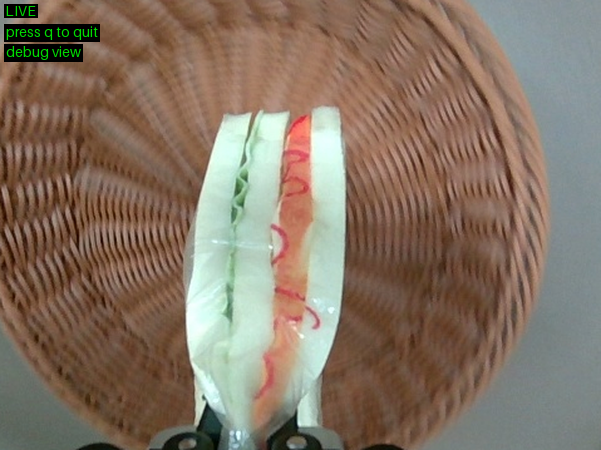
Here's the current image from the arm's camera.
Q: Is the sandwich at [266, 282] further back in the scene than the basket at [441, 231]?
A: nope
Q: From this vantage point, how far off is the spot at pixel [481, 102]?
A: 22.0 centimetres
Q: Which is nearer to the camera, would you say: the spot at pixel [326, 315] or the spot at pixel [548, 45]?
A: the spot at pixel [326, 315]
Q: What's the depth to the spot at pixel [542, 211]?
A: 22.3 centimetres
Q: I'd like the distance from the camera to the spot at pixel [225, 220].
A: 16.3 centimetres
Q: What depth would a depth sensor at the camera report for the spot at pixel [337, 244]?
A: 15.9 centimetres
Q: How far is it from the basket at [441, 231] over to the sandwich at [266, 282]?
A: 15.2 centimetres
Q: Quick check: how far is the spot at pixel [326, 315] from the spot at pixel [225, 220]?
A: 4.6 centimetres
